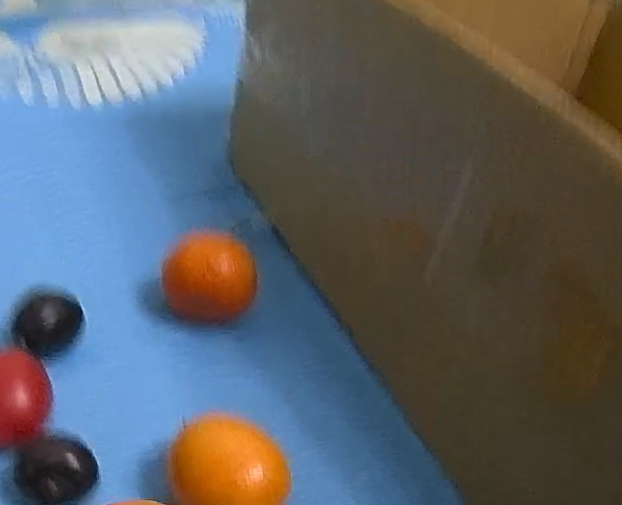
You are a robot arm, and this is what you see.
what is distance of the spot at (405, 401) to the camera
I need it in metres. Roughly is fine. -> ~0.28m
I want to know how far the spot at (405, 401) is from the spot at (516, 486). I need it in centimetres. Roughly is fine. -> ~6cm
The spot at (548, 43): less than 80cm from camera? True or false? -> true
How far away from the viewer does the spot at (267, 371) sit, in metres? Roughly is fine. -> ~0.29m
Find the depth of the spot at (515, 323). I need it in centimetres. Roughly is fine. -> ~23cm
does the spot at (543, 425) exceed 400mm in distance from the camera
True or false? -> false
